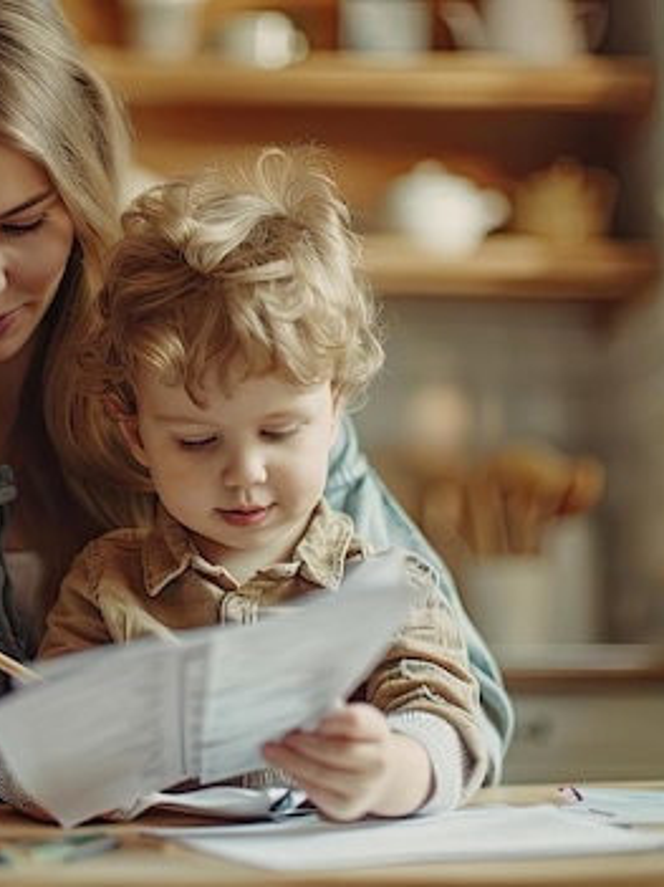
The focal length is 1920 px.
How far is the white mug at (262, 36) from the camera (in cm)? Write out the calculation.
Endpoints: (216, 39), (307, 39)
Actual size ≈ 17.2 cm
Apparent size = 307 - 216 = 91 px
Distance = focal length · actual size / apparent size = 1920 · 17.2 / 91 = 362.9 cm
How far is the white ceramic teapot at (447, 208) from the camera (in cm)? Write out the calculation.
Endpoints: (395, 179), (497, 228)
Actual size ≈ 21.4 cm
Apparent size = √((497 - 395)² + (228 - 179)²) = 113 px
Distance = focal length · actual size / apparent size = 1920 · 21.4 / 113 = 363.6 cm
